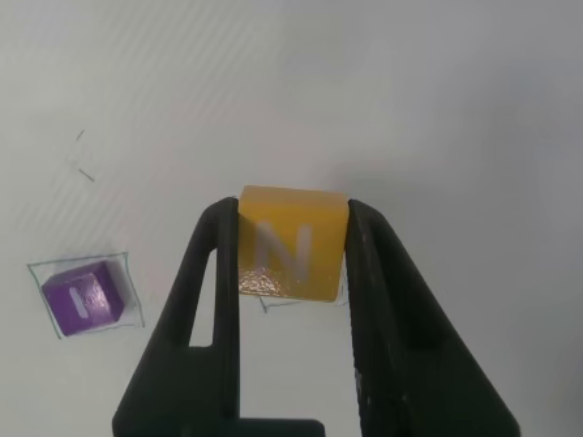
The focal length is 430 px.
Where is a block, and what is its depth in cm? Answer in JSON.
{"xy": [292, 219], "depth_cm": 11.9}
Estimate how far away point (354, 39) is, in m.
0.196
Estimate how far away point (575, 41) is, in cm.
20.1
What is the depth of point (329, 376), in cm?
25.0
